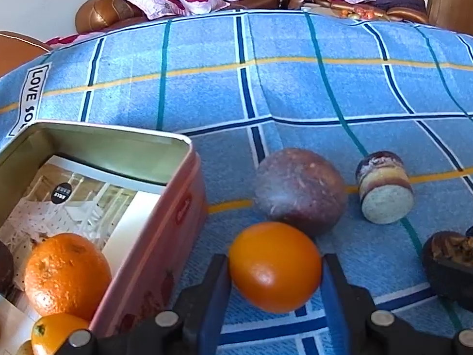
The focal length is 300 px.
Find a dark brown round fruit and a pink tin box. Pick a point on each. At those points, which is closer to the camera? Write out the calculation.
Dark brown round fruit: pixel (300, 191), depth ≈ 13.4 cm
Pink tin box: pixel (143, 283), depth ≈ 10.4 cm
Depths: 10.4 < 13.4
Closer to the camera: pink tin box
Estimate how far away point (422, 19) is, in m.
2.457
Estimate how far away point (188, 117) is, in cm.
23.6
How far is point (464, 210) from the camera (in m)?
0.176
